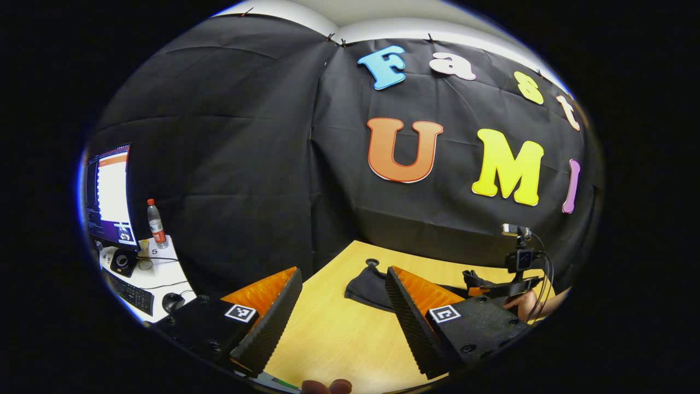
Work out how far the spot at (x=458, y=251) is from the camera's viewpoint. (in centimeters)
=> 62.1 centimeters
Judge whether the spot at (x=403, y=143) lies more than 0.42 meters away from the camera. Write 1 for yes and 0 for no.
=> 1
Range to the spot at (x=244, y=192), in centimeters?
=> 62.3 centimeters
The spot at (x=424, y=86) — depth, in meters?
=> 0.577 meters
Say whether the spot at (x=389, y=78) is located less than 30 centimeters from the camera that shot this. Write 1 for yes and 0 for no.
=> 0
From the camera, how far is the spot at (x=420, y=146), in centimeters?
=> 64.1 centimeters
